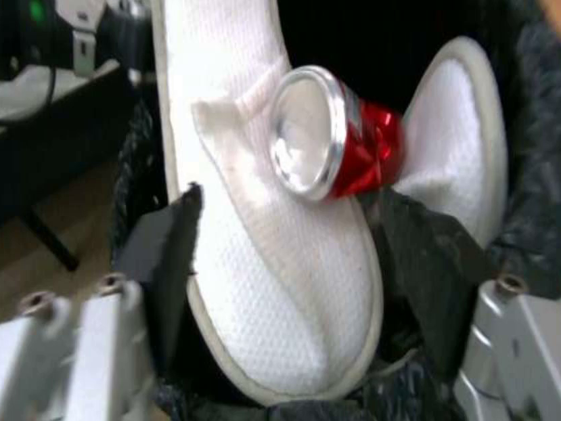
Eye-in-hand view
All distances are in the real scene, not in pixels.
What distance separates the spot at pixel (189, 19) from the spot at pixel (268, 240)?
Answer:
130 mm
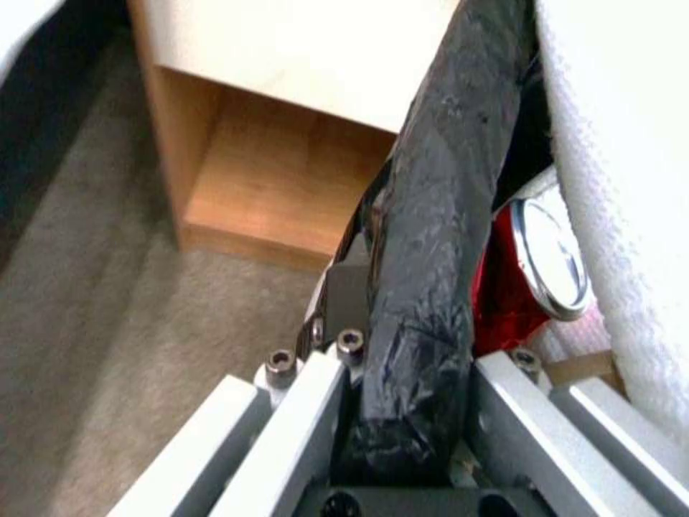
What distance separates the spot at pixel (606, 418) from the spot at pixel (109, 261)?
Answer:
645 mm
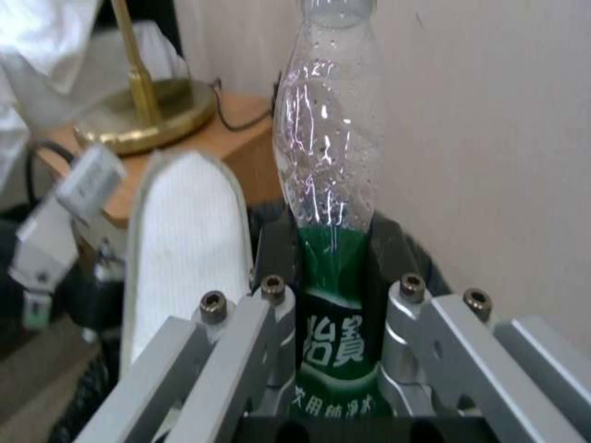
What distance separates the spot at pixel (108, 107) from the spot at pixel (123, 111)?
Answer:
50 mm
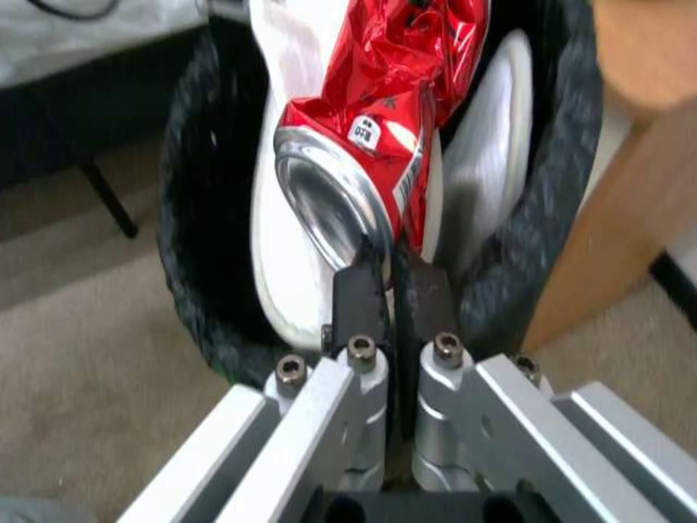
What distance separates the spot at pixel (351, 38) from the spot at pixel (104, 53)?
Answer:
546 mm
